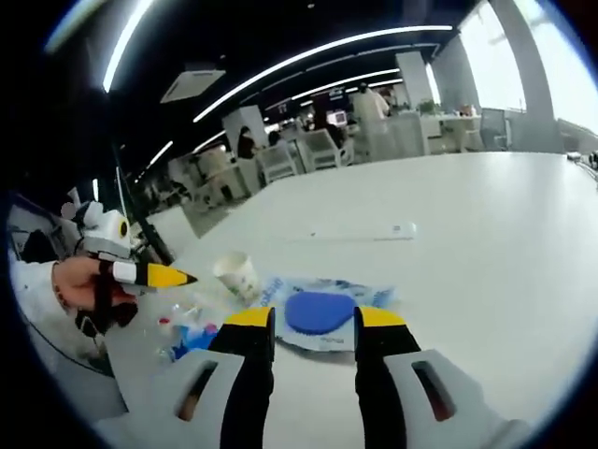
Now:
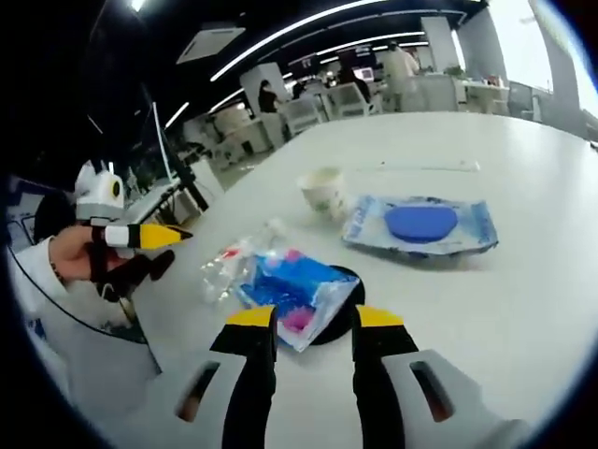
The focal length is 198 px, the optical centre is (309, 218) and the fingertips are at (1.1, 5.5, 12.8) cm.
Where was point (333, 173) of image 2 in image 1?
[242, 260]
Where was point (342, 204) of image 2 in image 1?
[252, 287]
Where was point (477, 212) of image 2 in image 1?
[376, 305]
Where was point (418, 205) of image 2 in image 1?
[321, 291]
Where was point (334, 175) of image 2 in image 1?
[242, 262]
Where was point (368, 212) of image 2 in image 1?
[273, 297]
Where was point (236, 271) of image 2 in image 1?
[171, 335]
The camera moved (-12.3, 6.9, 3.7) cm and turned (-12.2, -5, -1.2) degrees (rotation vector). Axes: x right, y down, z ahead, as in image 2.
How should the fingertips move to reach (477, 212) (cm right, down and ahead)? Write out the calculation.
Match in image 1: (376, 305)
Lens distortion: too large to triangulate
Estimated depth ≈ 19.1 cm
Right of the camera ≈ 22.3 cm
Down from the camera ≈ -0.8 cm
Offset = (right, down, depth) - fingertips = (22.3, -0.8, 19.1) - (1.1, 5.5, 12.8) = (21.2, -6.3, 6.3) cm
Between the fingers? no
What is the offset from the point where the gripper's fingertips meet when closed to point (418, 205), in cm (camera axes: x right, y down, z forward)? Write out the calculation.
Match in image 1: (321, 291)
Lens distortion: too large to triangulate
Estimated depth ≈ 27.4 cm
Right of the camera ≈ 16.9 cm
Down from the camera ≈ -2.1 cm
Offset = (right, down, depth) - fingertips = (16.9, -2.1, 27.4) - (1.1, 5.5, 12.8) = (15.8, -7.6, 14.6) cm
Between the fingers? no
